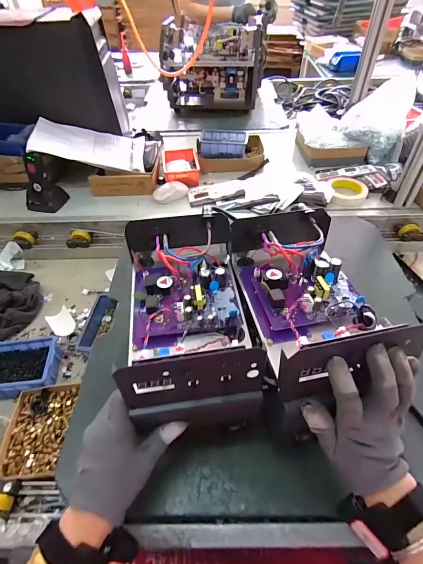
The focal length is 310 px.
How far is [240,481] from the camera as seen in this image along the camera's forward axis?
397 mm

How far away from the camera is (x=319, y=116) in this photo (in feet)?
3.107

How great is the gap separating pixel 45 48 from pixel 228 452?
1048 mm

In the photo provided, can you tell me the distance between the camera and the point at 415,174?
0.725 m

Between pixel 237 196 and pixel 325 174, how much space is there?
0.285 meters

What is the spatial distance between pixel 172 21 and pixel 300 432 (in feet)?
4.649

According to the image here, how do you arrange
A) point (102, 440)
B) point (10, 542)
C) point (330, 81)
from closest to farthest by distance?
point (102, 440) → point (10, 542) → point (330, 81)

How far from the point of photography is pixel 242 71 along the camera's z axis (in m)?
1.170

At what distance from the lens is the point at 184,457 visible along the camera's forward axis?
46.3cm

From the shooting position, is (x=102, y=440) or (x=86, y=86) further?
(x=86, y=86)

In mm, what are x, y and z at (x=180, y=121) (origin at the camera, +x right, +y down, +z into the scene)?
(-123, -642, 1244)

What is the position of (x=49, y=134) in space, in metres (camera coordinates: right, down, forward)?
(-0.438, -0.399, 0.844)

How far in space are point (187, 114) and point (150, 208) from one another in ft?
2.192

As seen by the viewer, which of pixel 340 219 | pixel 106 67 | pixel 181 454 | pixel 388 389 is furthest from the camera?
pixel 106 67

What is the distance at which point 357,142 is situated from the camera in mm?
919

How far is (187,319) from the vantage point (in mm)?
390

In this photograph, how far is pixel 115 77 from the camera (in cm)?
94.7

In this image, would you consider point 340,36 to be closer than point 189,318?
No

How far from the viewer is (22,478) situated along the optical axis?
0.438 m

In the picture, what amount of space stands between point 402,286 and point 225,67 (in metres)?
1.037

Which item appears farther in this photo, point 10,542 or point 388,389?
point 10,542

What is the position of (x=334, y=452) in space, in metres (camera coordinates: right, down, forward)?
(0.124, 0.172, 0.314)
